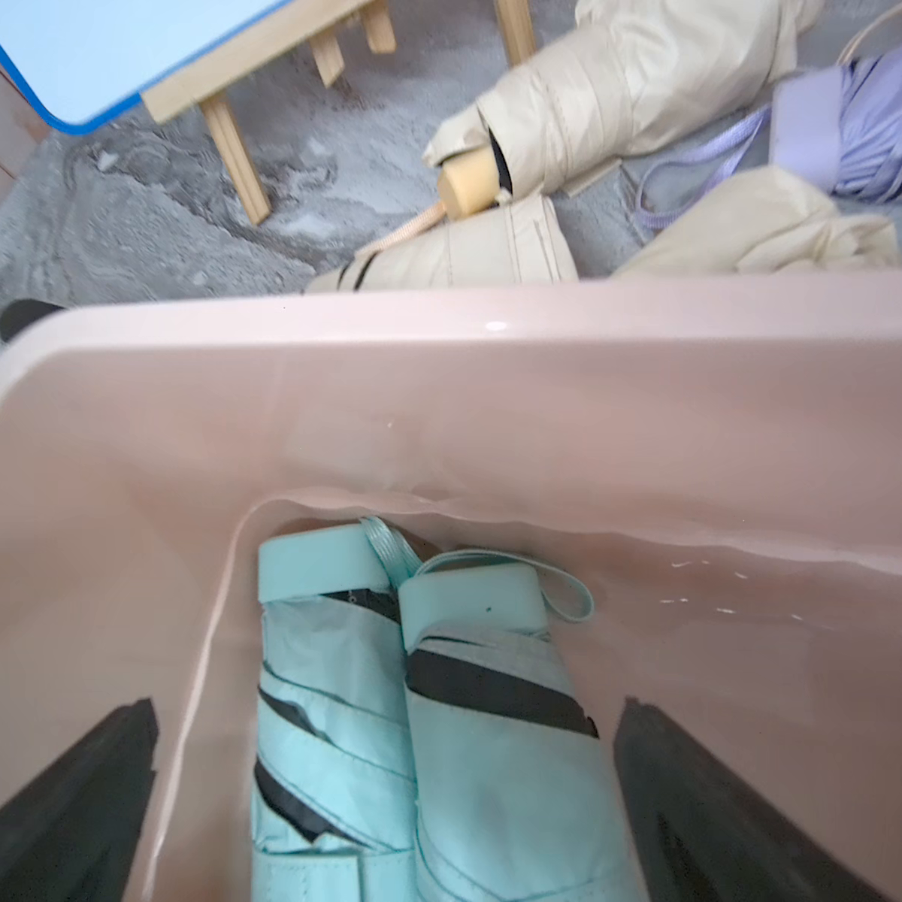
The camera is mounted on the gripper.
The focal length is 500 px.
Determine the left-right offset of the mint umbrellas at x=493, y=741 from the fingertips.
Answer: 30 mm right.
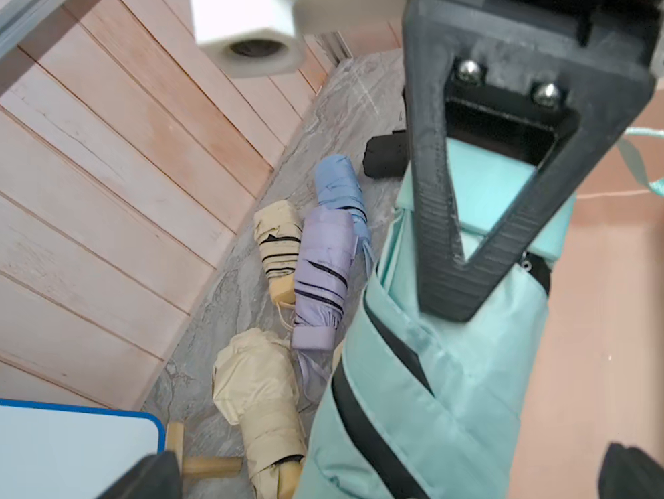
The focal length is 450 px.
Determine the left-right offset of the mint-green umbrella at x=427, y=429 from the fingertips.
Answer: 10 mm right.
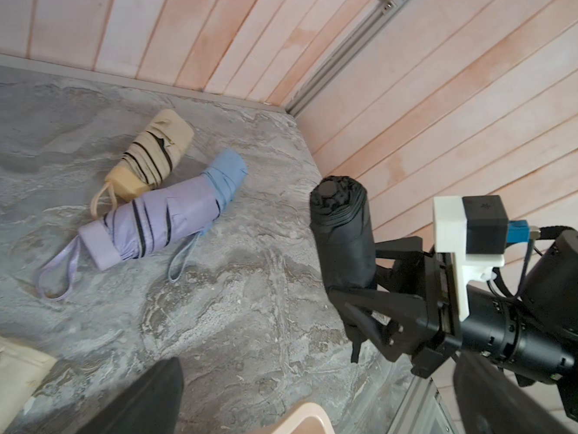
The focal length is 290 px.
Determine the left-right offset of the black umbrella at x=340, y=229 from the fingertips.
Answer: 17 mm right.
